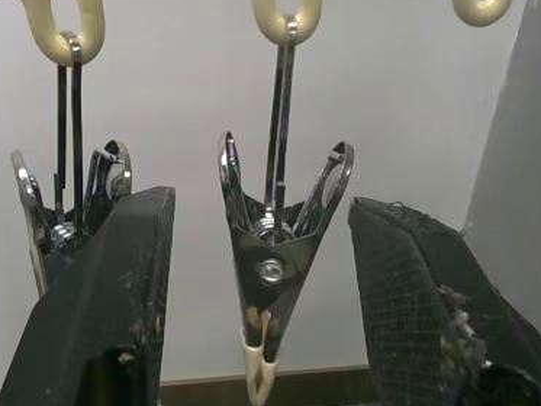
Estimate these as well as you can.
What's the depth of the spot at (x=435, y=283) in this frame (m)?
~0.075 m.
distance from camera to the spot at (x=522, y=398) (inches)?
~2.6 in.
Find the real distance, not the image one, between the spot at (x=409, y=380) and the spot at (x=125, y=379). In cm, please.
~3.8 cm.
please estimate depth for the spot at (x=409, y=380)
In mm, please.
~79 mm.
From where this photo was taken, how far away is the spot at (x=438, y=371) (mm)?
~71 mm.
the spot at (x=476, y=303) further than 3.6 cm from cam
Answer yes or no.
Yes.
